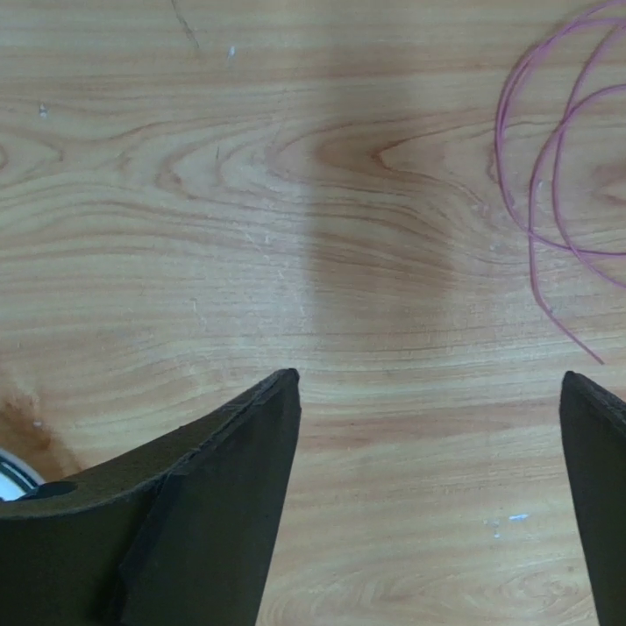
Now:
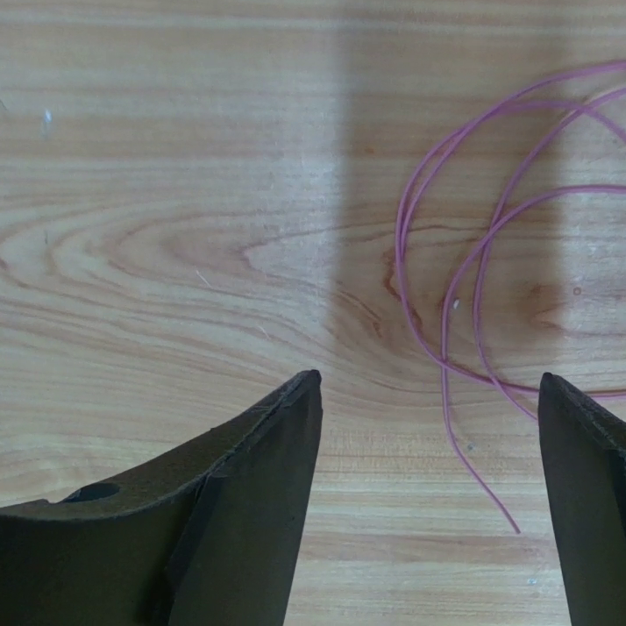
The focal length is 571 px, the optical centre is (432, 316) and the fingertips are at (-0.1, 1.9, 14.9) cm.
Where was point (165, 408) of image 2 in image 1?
[303, 301]
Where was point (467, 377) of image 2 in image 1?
[549, 247]
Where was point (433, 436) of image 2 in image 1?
[524, 303]
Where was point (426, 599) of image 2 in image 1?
[516, 466]
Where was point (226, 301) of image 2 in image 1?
[361, 197]
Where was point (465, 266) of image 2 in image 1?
[546, 154]
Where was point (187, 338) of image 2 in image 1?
[326, 234]
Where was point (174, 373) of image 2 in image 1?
[313, 267]
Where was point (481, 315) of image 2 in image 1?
[559, 193]
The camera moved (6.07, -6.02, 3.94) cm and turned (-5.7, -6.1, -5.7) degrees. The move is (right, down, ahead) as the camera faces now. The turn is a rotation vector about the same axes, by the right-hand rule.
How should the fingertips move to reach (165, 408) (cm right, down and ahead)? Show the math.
In image 1: (303, 301)
Lens distortion: small
Without the rotation = (303, 301) rotated by (5.7, 6.1, 5.7) degrees = (370, 235)
Parallax in x = 370 - 165 = 205 px
Pixels from centre = 370 - 432 = -62 px
Depth = (focal length · move right - pixels from centre · move ahead) / parallax = (571 · 6.07 - (-62) · 3.94) / 205 = (3465.97 - (-244.28)) / 205 = 3710.25 / 205 = 18.1 cm
Right of the camera = (x - centre x) · depth / focal length = (165 - 432) · 18.1 / 571 = -8.5 cm
Down from the camera = (y - centre y) · depth / focal length = (408 - 316) · 18.1 / 571 = 2.9 cm
Offset = (right, down, depth) - fingertips = (-8.5, 2.9, 18.1) - (-0.1, 1.9, 14.9) = (-8.4, 1.0, 3.2) cm
Would the fingertips close on that exact spot? no
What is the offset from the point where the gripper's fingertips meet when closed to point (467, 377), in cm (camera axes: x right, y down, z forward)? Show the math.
In image 1: (549, 247)
Lens distortion: small
Without the rotation = (549, 247) rotated by (5.7, 6.1, 5.7) degrees = (626, 201)
Parallax in y = 201 - 377 = -176 px
Pixels from centre = 201 - 316 = -115 px
Depth = (focal length · move down - pixels from centre · move ahead) / parallax = (571 · (-6.02) - (-115) · 3.94) / (-176) = (-3437.42 - (-453.1)) / (-176) = -2984.32 / (-176) = 17.0 cm
Right of the camera = (x - centre x) · depth / focal length = (467 - 432) · 17.0 / 571 = 1.0 cm
Down from the camera = (y - centre y) · depth / focal length = (377 - 316) · 17.0 / 571 = 1.8 cm
Offset = (right, down, depth) - fingertips = (1.0, 1.8, 17.0) - (-0.1, 1.9, 14.9) = (1.1, -0.1, 2.1) cm
Would the fingertips close on that exact spot? maybe
